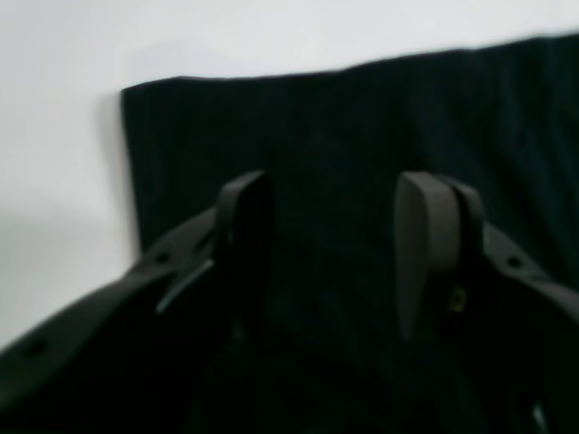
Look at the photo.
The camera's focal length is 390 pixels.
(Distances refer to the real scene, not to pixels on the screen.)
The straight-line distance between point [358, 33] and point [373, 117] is 2.4 inches.
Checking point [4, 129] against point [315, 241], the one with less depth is point [315, 241].
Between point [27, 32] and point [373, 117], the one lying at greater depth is point [27, 32].
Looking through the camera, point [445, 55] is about 9.3 inches away.
